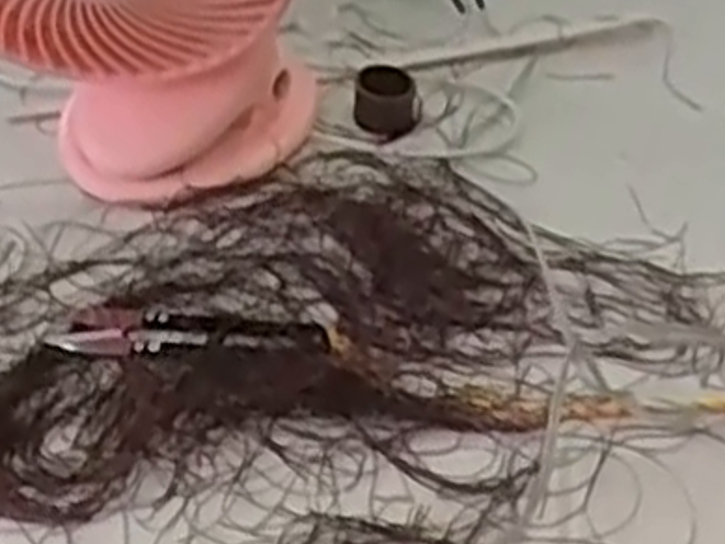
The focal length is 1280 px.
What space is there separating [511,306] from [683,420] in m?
0.073

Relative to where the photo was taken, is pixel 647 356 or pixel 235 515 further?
pixel 647 356

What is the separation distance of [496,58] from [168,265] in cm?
19.5

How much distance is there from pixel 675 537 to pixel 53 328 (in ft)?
0.720

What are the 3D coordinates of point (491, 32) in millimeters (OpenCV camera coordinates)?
(58, -110, 599)

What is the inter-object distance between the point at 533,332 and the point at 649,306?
0.044 metres

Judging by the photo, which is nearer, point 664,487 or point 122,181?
point 664,487

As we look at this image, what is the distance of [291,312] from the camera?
45.8cm

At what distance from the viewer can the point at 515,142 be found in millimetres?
533

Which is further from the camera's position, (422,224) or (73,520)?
(422,224)

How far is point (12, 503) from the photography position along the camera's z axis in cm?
38.9

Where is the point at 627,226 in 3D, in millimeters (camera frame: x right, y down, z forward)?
(96, -17, 485)

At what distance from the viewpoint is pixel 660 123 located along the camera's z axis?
0.552 m

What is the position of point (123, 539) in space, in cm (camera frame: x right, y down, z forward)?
(-7.2, 8.2, 38.4)

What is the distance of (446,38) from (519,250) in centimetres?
15.5

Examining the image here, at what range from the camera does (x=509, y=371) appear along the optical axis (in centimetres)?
44.6

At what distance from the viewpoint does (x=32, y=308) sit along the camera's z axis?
458 millimetres

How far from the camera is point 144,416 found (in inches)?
16.37

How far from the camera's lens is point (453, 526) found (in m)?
0.396

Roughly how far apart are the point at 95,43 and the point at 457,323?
0.166 metres

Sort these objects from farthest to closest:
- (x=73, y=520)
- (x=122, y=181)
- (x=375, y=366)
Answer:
(x=122, y=181) > (x=375, y=366) > (x=73, y=520)

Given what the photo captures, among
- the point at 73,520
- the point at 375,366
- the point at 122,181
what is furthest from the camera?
the point at 122,181

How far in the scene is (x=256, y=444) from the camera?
414 millimetres
